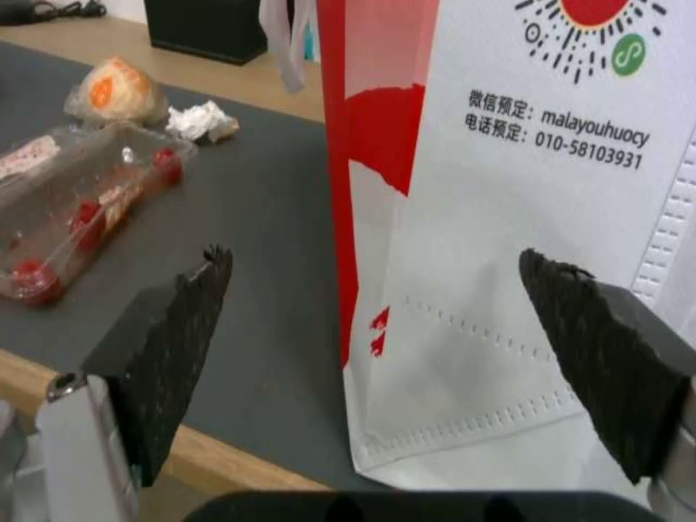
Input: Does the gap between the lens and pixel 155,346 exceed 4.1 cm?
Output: Yep.
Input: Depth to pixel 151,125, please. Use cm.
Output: Approximately 47 cm.
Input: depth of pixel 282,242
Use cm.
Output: Approximately 35 cm.
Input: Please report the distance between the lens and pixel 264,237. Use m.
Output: Approximately 0.35 m.
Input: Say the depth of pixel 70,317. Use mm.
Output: Approximately 263 mm.
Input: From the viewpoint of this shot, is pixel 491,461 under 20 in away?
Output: Yep.
